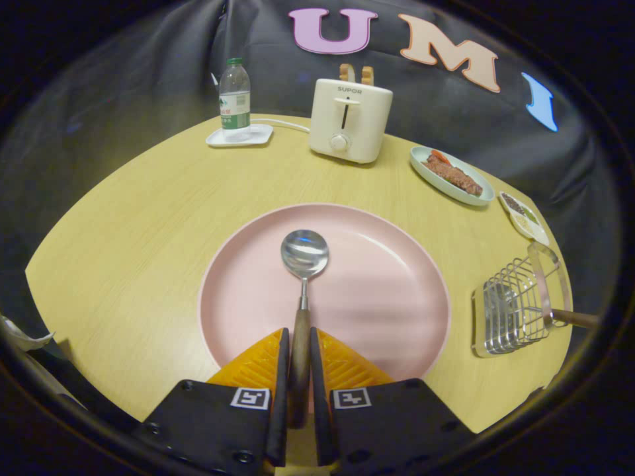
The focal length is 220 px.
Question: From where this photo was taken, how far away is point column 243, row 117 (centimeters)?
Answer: 36.7

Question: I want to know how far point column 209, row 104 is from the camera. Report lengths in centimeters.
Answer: 65.2

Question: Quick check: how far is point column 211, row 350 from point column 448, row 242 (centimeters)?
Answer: 30.9

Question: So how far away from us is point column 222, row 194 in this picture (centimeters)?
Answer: 28.1

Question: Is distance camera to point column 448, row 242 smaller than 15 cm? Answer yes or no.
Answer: No

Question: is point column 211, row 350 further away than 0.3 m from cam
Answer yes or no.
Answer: No

